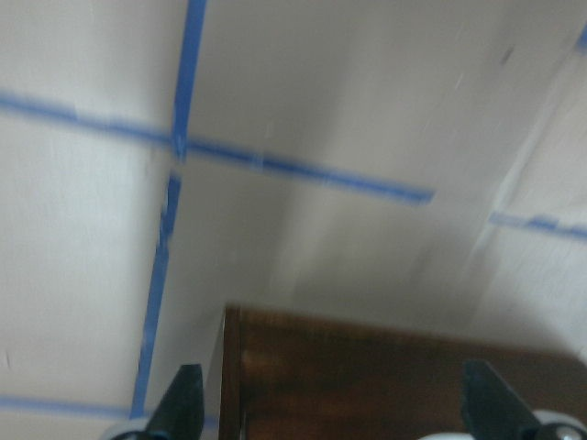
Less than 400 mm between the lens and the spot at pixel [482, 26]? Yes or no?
yes
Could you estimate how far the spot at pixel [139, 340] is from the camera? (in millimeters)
338 mm
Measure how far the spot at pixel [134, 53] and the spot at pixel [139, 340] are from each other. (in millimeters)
214 mm
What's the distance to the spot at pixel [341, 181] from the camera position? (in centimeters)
30.8 cm
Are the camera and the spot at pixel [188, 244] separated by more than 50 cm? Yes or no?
no
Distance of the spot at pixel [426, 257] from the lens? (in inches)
13.5 in
